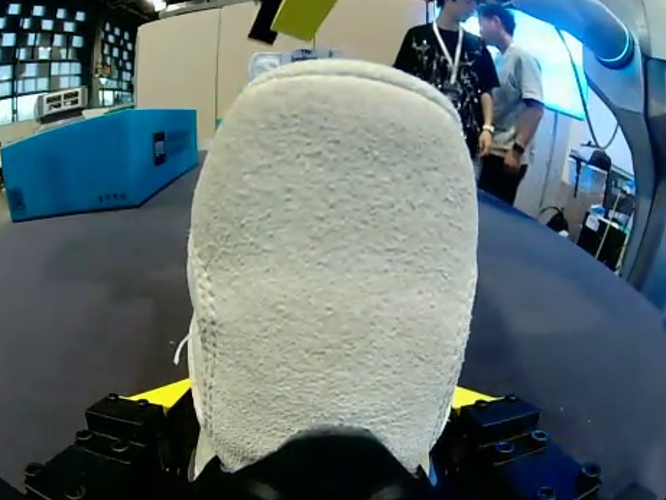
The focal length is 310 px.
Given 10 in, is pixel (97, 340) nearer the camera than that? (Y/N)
Y
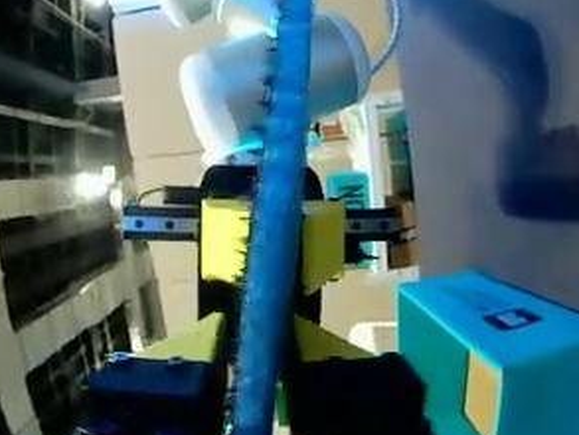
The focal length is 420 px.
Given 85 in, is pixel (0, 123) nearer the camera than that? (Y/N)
N
